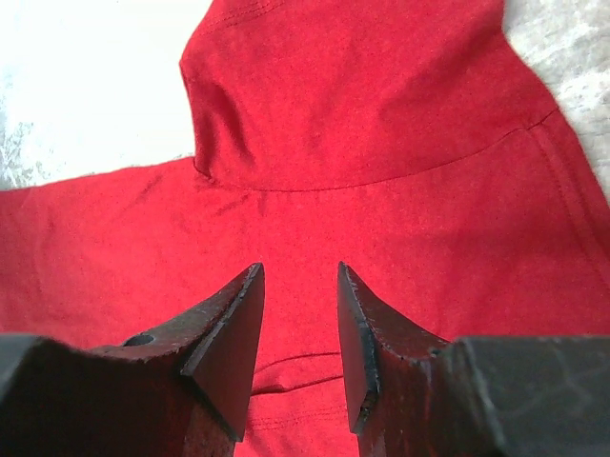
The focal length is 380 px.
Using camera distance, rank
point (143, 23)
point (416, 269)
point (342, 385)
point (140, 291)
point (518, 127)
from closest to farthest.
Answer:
point (518, 127)
point (416, 269)
point (342, 385)
point (143, 23)
point (140, 291)

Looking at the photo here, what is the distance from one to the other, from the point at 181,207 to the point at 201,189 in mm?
25

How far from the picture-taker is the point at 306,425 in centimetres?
25.8

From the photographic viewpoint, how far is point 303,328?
9.98 inches

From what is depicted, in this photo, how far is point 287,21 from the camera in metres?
0.229

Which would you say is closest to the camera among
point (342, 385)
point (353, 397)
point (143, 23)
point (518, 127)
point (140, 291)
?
point (353, 397)

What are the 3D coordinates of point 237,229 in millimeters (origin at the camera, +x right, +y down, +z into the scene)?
(-53, 2, 264)

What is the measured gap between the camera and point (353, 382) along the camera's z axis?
0.302ft

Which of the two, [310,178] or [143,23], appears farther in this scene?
[143,23]

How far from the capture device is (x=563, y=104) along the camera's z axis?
18.6cm

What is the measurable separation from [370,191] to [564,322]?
125 millimetres

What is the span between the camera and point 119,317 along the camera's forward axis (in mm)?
318

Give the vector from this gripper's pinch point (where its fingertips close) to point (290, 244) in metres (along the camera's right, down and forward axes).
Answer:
(-0.010, -0.007, 0.101)

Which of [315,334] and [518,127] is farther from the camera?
[315,334]

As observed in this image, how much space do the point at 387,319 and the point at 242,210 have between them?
0.186 metres

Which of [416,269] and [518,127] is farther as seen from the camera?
[416,269]

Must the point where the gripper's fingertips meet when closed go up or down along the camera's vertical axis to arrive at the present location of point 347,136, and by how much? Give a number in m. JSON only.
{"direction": "up", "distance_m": 0.073}

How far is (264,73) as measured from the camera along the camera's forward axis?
240 mm

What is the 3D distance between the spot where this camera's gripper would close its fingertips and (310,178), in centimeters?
10.3

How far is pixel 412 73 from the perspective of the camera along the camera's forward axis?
0.670 feet

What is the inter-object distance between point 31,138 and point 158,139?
150 mm

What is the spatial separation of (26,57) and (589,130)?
0.428m

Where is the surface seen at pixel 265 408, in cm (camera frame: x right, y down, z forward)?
(-3.4, 13.0, 26.6)

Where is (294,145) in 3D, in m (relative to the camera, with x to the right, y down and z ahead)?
(-0.012, -0.052, 0.240)

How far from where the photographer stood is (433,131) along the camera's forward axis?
207 mm

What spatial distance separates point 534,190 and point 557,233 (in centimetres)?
2.5

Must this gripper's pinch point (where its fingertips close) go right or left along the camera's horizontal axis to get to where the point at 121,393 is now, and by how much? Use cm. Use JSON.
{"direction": "left", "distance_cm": 2.0}
